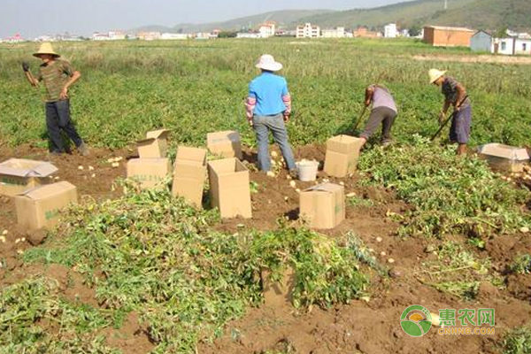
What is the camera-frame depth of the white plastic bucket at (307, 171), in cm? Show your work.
Edge pixels: (296, 163), (319, 163)
Real size across the line of sight ≈ 30.4 cm
Size in the image = 319 − 296 = 23 px
Focal length ≈ 490 px
Distance from the camera = focal length × real size / size in the image = 490 × 30.4 / 23 = 647.7 cm
